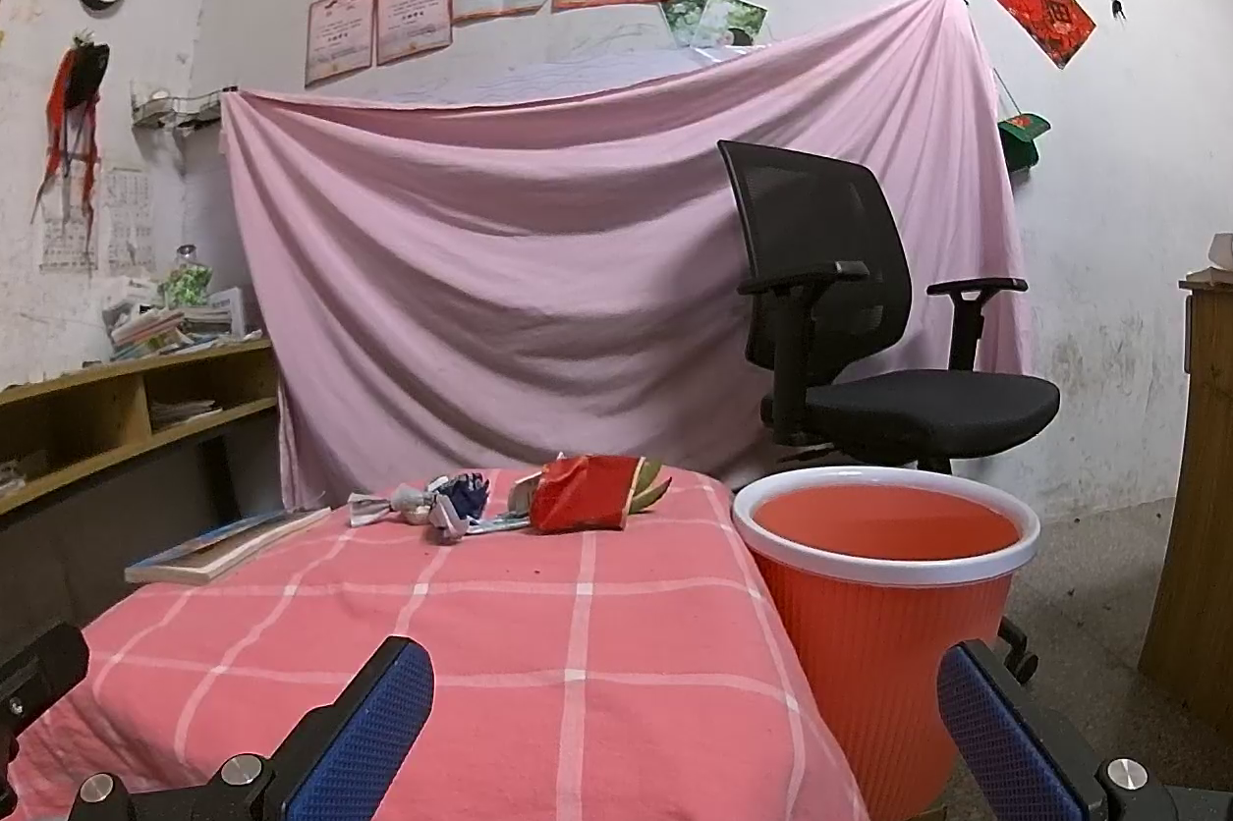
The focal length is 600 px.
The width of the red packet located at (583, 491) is 0.074 meters.
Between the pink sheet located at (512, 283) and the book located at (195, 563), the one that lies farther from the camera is the pink sheet.
